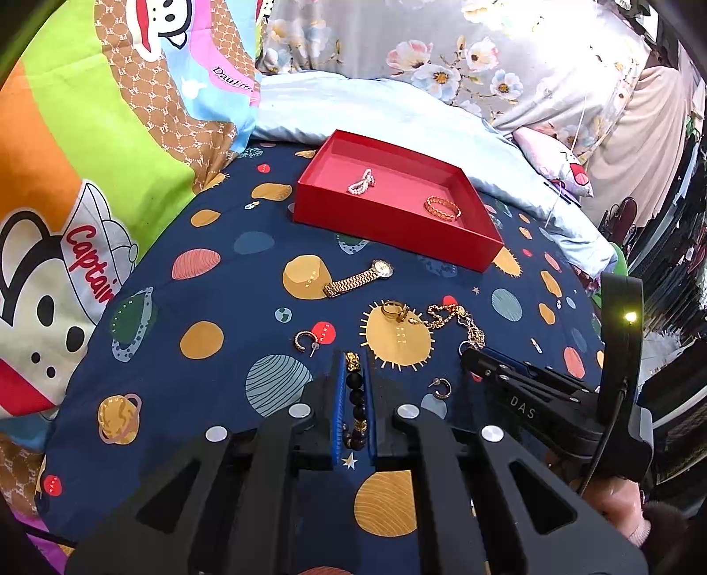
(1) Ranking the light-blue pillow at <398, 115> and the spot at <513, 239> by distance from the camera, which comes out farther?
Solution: the light-blue pillow at <398, 115>
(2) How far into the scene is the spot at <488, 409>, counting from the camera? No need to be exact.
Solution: 8 inches
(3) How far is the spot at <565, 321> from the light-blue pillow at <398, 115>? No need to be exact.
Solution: 27 inches
